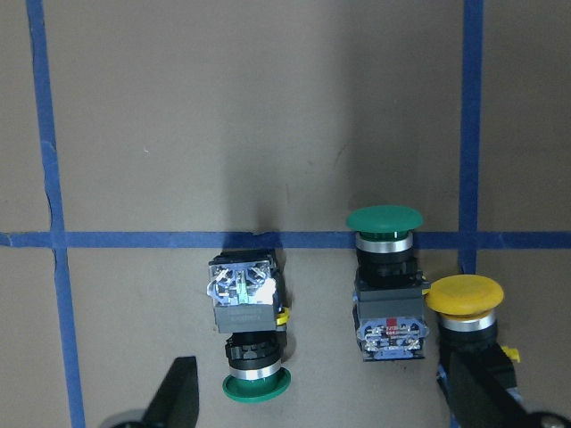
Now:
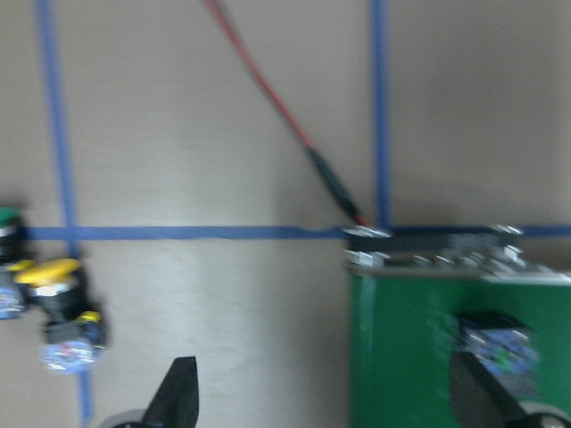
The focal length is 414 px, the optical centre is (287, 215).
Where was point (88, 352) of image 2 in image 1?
hidden
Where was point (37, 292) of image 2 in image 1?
[464, 327]
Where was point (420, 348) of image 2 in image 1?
out of view
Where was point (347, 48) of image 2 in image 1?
out of view
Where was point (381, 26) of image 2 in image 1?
out of view
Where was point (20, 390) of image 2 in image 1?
out of view
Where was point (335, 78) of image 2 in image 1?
out of view
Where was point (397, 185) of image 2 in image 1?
out of view
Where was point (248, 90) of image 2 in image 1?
out of view
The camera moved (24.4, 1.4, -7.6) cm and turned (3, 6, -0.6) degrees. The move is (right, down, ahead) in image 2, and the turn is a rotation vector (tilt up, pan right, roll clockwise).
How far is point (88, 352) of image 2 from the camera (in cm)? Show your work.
Match in image 1: hidden, so can't triangulate
Depth ≈ 30.0 cm
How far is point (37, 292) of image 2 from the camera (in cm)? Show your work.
Match in image 1: (464, 327)
Lens distortion: small
Without the rotation = (464, 327) rotated by (-3, -6, 0.6) degrees = (416, 347)
Parallax in x = 416 − 37 = 379 px
Pixels from centre = 416 − 287 = 129 px
Depth = (focal length × move right − pixels from centre × move ahead) / parallax = (414 × 24.4 − 129 × (-7.6)) / 379 = (10101.6 − (-980.4)) / 379 = 11082 / 379 = 29.2 cm
